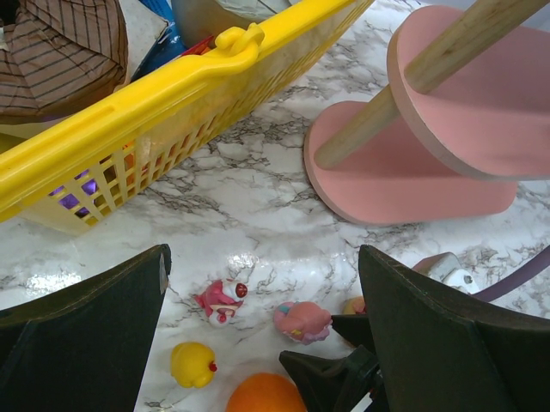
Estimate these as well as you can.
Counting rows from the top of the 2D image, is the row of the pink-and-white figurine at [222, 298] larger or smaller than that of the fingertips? The row number is larger for the pink-and-white figurine at [222, 298].
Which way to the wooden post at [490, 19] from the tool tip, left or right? Should be right.
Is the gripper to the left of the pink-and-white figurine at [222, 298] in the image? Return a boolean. false
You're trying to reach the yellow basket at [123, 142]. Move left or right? The yellow basket at [123, 142]? left.
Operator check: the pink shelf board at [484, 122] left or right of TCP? Going by the photo, right.
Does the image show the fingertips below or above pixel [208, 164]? In the image, the fingertips are below pixel [208, 164].
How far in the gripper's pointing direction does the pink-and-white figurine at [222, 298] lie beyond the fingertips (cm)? 5.7cm.
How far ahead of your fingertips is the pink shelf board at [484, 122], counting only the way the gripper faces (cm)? About 17.0cm, forward only.
